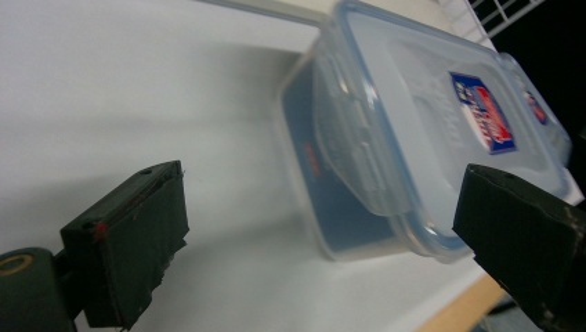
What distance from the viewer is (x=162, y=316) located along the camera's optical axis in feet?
0.375

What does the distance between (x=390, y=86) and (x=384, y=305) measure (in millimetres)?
123

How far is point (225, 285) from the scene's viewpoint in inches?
5.16

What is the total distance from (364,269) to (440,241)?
7.3 centimetres

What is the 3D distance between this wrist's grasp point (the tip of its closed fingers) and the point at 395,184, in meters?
0.029

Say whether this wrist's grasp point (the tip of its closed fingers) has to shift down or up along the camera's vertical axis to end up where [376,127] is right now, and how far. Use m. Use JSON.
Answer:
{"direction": "up", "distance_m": 0.023}

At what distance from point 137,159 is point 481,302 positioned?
0.250 metres

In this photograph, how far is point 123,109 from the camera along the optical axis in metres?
0.135

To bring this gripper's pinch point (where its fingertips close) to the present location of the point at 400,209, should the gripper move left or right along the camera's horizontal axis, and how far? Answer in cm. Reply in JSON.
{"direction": "right", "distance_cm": 3.0}

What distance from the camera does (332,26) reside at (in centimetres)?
13.2

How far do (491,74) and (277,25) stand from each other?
0.154m

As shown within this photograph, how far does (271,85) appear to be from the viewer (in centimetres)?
19.0

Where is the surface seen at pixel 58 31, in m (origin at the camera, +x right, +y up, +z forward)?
(-0.104, 0.060, 0.132)

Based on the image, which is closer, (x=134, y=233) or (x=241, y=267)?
(x=134, y=233)

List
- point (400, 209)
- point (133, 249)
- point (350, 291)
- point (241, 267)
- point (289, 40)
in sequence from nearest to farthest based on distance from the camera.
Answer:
point (133, 249) → point (400, 209) → point (241, 267) → point (350, 291) → point (289, 40)

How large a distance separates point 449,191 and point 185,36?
0.516ft

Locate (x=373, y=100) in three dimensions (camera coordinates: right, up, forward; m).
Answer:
(0.032, 0.027, 0.121)

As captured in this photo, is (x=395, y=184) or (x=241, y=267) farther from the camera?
(x=241, y=267)

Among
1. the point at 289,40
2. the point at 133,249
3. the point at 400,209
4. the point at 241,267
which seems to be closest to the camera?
the point at 133,249

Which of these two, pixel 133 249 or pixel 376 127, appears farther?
pixel 376 127

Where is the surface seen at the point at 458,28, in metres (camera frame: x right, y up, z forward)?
(0.243, 0.203, 0.438)

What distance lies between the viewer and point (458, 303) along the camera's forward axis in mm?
207

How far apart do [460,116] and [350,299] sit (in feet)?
0.372

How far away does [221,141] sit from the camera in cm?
15.6

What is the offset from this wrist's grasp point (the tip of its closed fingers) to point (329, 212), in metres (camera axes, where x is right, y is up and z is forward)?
(0.009, -0.016, 0.038)

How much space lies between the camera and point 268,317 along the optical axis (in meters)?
0.136

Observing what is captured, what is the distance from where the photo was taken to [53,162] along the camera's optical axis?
113mm
